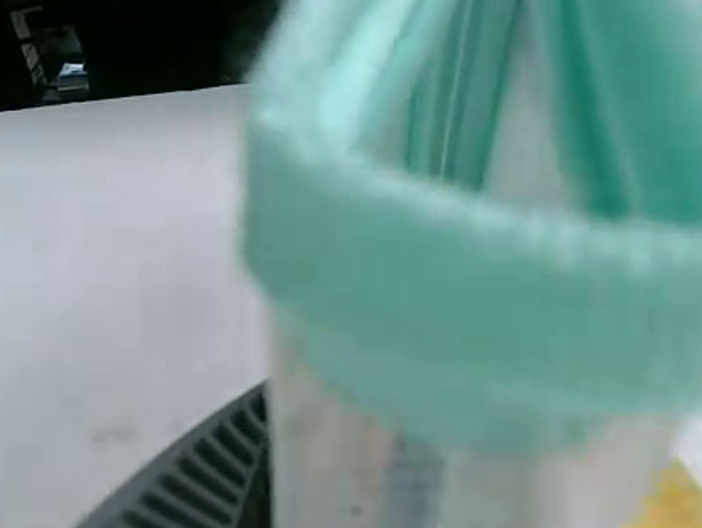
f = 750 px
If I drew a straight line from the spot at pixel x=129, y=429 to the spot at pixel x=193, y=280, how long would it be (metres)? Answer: 0.080
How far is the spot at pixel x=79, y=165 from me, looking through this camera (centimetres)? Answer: 41.1
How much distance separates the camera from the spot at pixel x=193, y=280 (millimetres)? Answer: 343
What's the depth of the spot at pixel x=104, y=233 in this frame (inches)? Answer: 14.5
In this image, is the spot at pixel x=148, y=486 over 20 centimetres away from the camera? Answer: no
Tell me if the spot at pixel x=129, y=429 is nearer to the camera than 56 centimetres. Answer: yes
